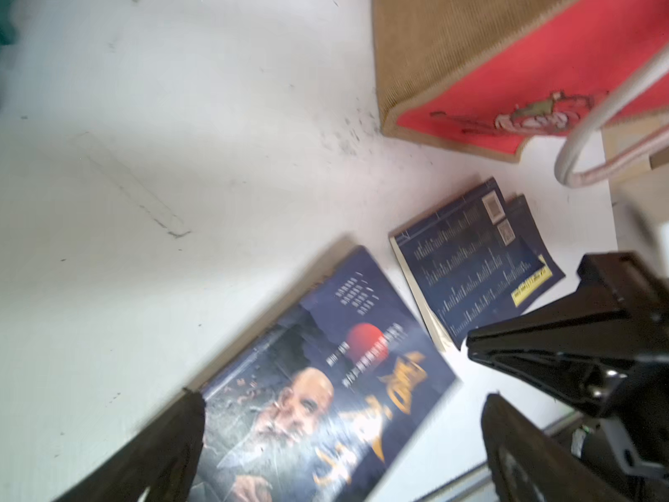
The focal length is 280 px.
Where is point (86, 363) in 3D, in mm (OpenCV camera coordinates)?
(-161, 69, 187)

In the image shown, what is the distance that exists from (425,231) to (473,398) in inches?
7.82

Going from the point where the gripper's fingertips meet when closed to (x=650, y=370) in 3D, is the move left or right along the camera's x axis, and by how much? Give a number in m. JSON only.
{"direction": "right", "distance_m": 0.161}

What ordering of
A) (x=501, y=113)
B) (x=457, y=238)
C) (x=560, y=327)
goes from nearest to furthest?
(x=560, y=327), (x=501, y=113), (x=457, y=238)

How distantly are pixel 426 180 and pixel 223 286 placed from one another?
24.9 cm

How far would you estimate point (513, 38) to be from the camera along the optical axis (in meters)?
0.190

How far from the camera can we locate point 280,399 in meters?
0.231

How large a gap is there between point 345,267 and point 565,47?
0.225 metres

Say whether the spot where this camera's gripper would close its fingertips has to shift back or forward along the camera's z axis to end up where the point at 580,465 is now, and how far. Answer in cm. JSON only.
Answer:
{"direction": "back", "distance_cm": 3.2}

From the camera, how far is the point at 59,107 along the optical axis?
0.196 metres

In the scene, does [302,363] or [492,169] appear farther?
[492,169]

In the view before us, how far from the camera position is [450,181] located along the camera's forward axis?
0.351 m

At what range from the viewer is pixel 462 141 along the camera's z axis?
34.5 cm

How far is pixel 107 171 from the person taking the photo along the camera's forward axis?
0.666 ft

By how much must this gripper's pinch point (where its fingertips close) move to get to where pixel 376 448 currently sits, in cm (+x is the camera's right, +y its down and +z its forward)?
(3.5, 11.7, 15.7)

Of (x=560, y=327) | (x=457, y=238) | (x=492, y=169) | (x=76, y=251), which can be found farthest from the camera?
(x=492, y=169)

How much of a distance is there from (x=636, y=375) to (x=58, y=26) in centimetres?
41.4

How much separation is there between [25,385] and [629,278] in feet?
1.233

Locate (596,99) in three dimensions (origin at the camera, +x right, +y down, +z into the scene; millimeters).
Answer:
(228, -123, 234)

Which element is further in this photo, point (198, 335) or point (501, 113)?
point (501, 113)

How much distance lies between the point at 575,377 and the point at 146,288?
29.7 centimetres

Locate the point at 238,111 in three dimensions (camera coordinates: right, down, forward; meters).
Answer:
(-0.083, -0.113, 0.246)

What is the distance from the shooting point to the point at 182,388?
20.8 centimetres

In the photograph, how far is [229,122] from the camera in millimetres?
242

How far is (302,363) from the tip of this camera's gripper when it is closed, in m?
0.151

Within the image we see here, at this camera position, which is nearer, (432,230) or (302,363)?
(302,363)

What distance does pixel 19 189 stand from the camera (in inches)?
7.21
